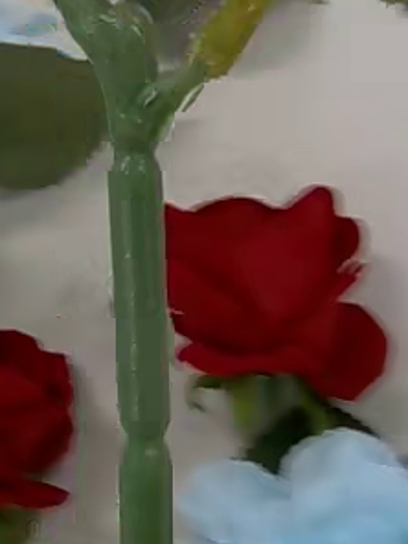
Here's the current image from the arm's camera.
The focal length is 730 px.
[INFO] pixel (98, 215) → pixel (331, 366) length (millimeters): 137
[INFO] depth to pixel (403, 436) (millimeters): 265
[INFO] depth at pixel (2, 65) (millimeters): 308
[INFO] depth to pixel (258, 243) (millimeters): 242
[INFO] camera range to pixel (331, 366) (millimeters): 265
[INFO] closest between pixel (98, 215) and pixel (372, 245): pixel (372, 245)
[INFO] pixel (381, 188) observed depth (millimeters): 300
